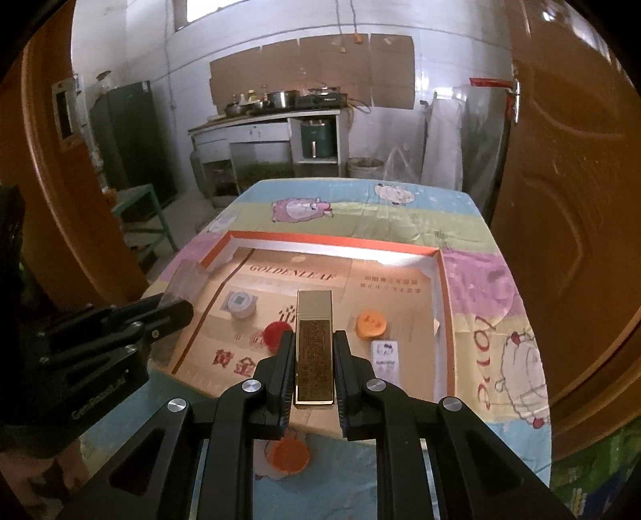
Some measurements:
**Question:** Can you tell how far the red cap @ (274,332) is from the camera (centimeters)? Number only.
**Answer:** 23.0

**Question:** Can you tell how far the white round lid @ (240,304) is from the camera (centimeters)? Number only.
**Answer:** 25.9

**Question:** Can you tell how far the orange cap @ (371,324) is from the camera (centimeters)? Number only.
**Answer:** 22.8

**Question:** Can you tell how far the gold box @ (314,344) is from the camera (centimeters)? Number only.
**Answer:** 10.5

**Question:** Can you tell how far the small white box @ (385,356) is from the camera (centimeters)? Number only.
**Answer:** 20.3

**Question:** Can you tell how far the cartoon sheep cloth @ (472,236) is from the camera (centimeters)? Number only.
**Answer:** 35.6

